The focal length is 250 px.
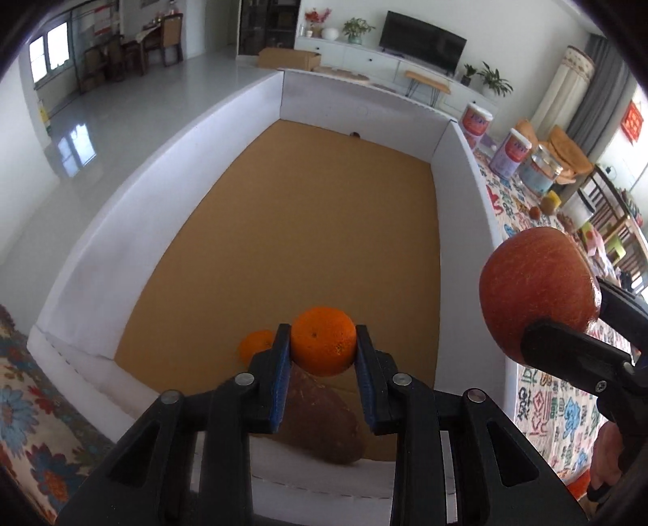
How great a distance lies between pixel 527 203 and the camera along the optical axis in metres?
0.421

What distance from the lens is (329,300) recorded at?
0.224 m

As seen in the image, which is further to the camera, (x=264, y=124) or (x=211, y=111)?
(x=264, y=124)

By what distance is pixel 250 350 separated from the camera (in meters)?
0.167

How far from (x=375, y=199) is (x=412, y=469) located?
298 mm

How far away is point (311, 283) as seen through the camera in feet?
0.752

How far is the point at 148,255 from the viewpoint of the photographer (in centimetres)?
19.0

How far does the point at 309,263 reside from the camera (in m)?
0.240

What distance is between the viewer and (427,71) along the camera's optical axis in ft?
5.858

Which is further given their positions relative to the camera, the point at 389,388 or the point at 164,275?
the point at 164,275

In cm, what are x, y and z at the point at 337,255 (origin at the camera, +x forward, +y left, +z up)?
(25.0, -1.6, 1.3)

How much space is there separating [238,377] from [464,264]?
216 mm

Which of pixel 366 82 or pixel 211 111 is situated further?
pixel 366 82

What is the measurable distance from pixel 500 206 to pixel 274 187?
41.1cm

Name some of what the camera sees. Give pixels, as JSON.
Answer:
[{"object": "glossy grey floor", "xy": [75, 148]}]

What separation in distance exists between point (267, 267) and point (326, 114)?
0.947ft

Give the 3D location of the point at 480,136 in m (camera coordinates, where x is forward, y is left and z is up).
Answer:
(0.407, -0.347, 0.286)

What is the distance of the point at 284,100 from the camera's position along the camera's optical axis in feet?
1.143
